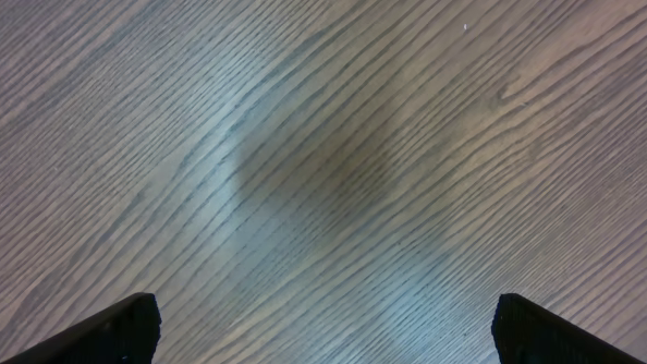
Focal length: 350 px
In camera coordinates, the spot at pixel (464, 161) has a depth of 26.9 cm.
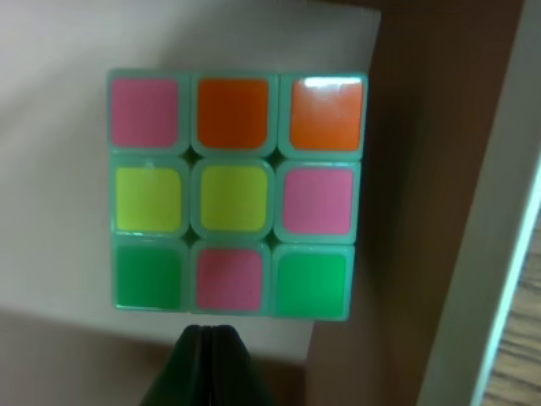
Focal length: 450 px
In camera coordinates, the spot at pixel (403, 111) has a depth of 11.8 cm.
